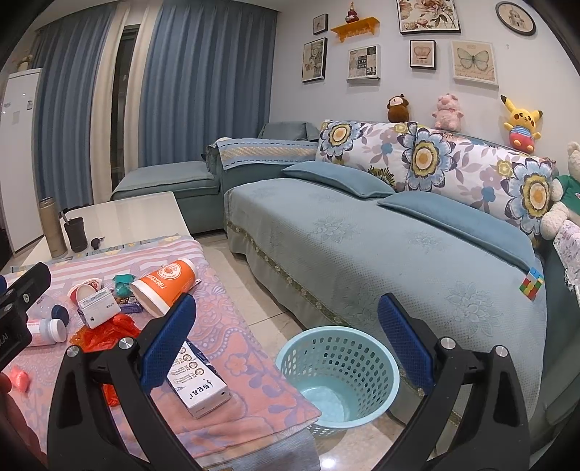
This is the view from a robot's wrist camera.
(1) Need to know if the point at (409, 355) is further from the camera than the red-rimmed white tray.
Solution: I can't tell, because I don't see any red-rimmed white tray.
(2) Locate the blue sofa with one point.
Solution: (380, 246)
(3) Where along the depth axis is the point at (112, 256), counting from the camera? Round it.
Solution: Its depth is about 0.45 meters.
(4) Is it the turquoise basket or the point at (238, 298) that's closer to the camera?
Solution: The turquoise basket, I think.
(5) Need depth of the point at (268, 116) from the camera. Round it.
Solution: Around 2.42 meters.
